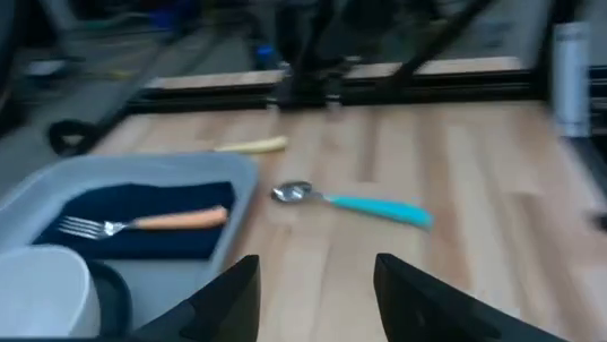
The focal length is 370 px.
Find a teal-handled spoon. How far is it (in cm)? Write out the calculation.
Position in the image: (293, 191)
Opposite edges: (273, 188), (431, 216)
Span in pixels = √((431 − 273)² + (216 − 188)²) = 160 px
True span ≈ 19.2 cm
Distance = focal length × true span / span in pixels = 370 × 19.2 / 160 = 44.4 cm
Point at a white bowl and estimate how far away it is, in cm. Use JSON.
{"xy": [25, 295], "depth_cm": 30.9}
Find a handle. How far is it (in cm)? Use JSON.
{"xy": [206, 219], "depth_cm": 41.9}
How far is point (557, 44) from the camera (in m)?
0.49
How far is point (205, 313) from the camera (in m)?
0.07
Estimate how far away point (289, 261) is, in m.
0.38
